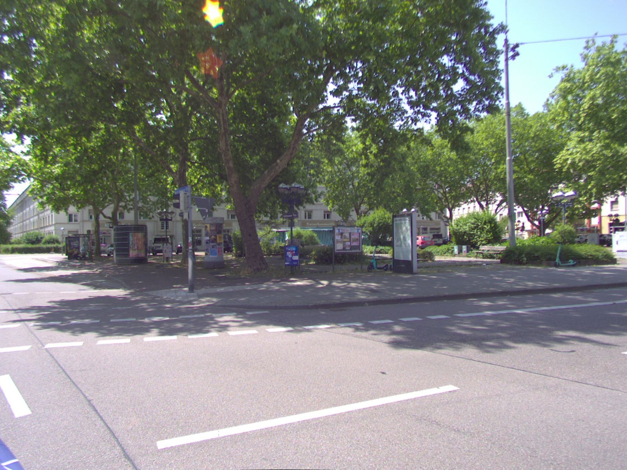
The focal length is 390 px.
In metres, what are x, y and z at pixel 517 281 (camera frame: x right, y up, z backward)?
(7.01, -1.54, -13.96)

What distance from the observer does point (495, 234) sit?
2681cm

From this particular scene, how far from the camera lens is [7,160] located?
1229 inches

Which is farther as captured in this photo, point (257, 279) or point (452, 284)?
point (257, 279)

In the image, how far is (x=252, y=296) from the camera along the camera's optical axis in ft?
36.0

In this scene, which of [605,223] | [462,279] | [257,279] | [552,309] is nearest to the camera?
[552,309]

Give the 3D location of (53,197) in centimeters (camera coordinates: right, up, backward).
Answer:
(-2649, 372, -3809)

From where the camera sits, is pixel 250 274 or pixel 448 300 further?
pixel 250 274

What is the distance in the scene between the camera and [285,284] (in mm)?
13395

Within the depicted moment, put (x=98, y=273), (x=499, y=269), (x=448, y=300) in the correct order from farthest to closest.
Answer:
(x=98, y=273) > (x=499, y=269) > (x=448, y=300)

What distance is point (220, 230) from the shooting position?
21230 millimetres

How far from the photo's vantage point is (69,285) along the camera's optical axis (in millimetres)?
15773

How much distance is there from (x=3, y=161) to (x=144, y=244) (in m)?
15.6

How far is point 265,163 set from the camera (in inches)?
1038

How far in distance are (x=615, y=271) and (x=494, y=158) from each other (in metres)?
38.3

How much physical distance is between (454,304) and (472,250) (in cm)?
1928

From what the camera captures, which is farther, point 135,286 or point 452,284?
point 135,286

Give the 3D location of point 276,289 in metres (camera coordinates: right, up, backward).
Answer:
(-1.18, -1.67, -12.23)

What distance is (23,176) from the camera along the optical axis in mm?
30718

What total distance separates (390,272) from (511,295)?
588cm

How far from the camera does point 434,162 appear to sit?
5629 cm

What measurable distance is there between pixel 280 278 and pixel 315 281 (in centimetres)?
221

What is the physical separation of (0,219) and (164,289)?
255 ft
